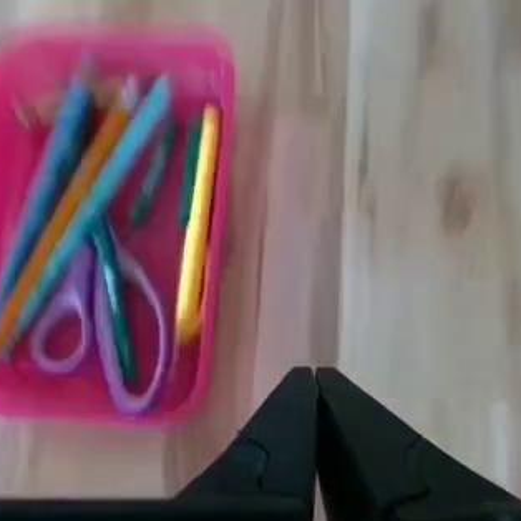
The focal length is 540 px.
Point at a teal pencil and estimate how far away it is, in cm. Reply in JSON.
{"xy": [151, 113], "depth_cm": 33.3}
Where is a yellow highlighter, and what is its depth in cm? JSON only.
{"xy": [194, 246], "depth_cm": 30.0}
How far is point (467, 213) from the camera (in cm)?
31.2
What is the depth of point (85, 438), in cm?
28.7
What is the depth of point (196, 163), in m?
0.320
